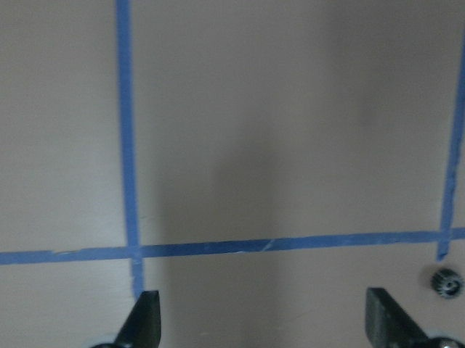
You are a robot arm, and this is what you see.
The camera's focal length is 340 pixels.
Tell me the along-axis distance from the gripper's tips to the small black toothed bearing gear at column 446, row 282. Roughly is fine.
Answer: Approximately 0.11 m
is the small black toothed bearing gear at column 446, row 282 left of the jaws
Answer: No
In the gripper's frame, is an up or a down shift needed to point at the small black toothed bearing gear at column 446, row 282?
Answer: Down
